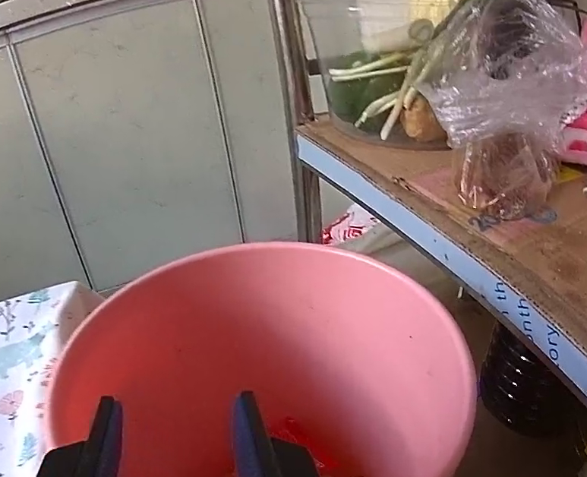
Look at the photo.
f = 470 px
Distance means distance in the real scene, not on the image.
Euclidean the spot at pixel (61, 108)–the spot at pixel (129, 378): 78.0 centimetres
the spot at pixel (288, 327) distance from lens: 33.9 centimetres
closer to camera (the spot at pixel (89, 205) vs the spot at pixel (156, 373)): The spot at pixel (156, 373)
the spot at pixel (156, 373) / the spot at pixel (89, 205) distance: 78.5 centimetres
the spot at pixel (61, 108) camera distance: 86.3 centimetres
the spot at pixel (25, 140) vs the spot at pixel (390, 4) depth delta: 46.4 centimetres
